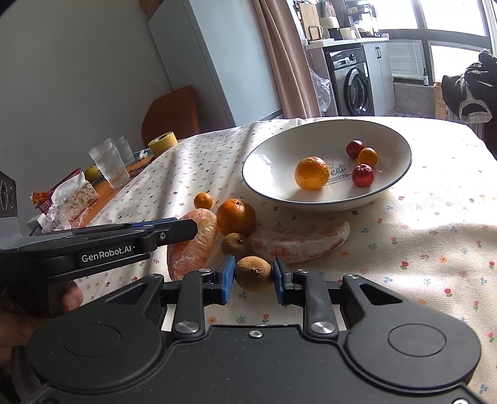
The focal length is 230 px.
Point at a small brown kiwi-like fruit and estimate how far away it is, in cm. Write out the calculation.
Location: (252, 271)
Edges: (253, 256), (253, 291)
Apparent size = 291 - 256 = 35 px
Actual size ~ 1.9 cm
Depth = focal length * actual size / apparent size = 230 * 1.9 / 35 = 12.5 cm
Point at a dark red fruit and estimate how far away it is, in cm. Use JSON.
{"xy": [363, 174], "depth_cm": 22.5}
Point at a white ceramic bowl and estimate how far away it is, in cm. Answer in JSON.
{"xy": [268, 170], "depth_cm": 29.6}
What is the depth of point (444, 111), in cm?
149.0
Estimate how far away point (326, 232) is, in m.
0.186
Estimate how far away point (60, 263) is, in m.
0.086
